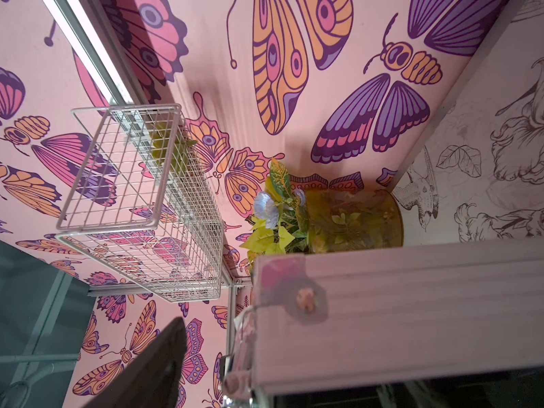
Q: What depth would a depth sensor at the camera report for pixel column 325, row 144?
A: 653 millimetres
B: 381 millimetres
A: B
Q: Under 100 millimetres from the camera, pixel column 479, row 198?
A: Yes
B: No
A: B
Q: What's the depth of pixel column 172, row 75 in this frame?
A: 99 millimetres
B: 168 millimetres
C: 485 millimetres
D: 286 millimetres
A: D
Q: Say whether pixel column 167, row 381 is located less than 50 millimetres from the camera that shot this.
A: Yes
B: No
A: B
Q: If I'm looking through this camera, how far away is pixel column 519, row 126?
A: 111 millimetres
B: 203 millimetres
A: B
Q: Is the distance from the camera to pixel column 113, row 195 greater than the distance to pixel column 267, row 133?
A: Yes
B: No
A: A
